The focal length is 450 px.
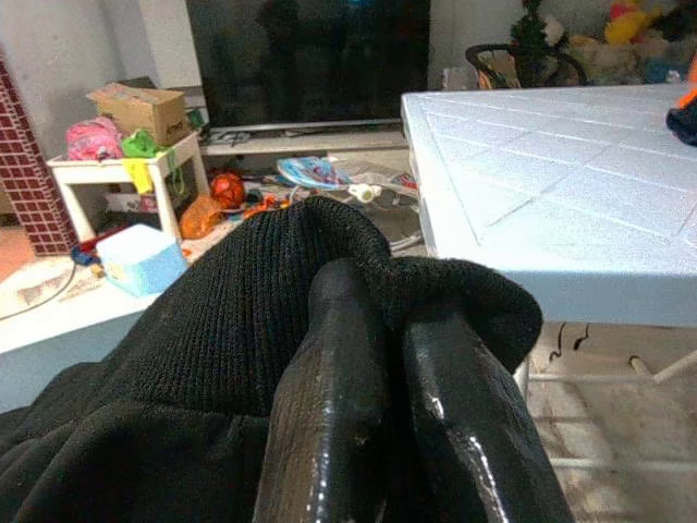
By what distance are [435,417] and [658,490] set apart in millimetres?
1150

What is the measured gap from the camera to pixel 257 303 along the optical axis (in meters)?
0.096

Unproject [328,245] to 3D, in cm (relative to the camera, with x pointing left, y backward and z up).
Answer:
(0.5, -10.0, 0.3)

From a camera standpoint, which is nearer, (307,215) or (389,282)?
(389,282)

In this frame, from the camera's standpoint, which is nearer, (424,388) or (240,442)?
(424,388)

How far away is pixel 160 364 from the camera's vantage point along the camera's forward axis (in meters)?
0.092

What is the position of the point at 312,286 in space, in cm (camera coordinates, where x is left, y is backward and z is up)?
(0.8, -9.1, -0.5)

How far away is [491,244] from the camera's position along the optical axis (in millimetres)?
321

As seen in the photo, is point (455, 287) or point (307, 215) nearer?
point (455, 287)

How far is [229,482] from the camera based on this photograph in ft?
0.288

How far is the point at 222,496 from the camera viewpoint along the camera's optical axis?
8.8 centimetres

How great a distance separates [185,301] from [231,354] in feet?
0.065

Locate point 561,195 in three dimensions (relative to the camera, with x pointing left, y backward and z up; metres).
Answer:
(-0.190, -0.397, 0.059)

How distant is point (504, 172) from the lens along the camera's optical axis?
0.463m

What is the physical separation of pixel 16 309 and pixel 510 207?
180.4cm

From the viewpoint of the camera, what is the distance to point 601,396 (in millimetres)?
1131

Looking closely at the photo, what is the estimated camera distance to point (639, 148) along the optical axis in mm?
513

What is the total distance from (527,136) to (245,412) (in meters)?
0.599

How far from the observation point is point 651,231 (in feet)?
1.082

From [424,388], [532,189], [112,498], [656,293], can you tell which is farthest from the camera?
[532,189]

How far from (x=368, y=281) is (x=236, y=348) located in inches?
1.29

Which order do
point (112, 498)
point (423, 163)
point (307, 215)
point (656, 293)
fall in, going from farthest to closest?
point (423, 163)
point (656, 293)
point (307, 215)
point (112, 498)

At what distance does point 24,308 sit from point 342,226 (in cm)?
188.7
